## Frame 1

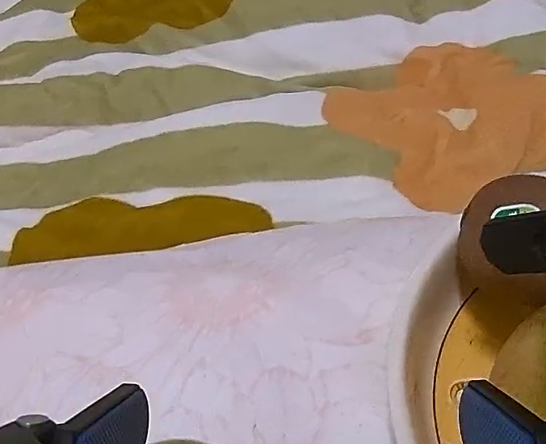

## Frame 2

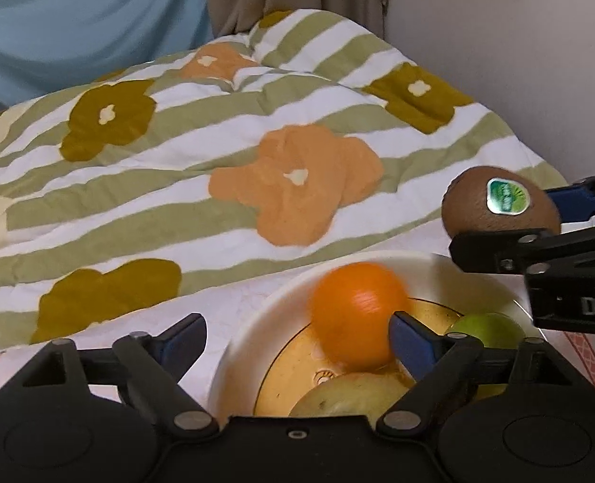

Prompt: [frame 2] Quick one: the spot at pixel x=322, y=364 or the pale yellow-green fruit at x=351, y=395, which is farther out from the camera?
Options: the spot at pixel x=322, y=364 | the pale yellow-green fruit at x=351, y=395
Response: the spot at pixel x=322, y=364

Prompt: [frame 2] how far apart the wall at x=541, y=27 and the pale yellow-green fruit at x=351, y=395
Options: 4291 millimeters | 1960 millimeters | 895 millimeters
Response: 895 millimeters

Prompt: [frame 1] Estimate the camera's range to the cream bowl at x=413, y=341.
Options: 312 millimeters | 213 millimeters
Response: 213 millimeters

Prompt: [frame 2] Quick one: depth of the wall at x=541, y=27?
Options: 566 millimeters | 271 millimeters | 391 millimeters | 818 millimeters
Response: 566 millimeters

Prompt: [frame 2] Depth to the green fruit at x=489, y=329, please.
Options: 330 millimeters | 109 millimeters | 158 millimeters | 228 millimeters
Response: 158 millimeters

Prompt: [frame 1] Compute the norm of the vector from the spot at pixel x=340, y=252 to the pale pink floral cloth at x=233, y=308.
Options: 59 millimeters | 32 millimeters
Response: 59 millimeters

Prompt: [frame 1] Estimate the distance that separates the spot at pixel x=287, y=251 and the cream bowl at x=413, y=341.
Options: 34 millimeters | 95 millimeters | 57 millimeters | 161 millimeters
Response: 95 millimeters

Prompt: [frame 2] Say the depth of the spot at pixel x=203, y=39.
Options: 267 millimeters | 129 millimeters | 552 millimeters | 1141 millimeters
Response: 1141 millimeters

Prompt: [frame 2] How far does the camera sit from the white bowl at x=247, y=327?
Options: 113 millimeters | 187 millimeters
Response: 187 millimeters

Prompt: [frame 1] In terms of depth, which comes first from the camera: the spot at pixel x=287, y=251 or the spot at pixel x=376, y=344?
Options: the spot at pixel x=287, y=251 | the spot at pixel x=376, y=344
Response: the spot at pixel x=376, y=344

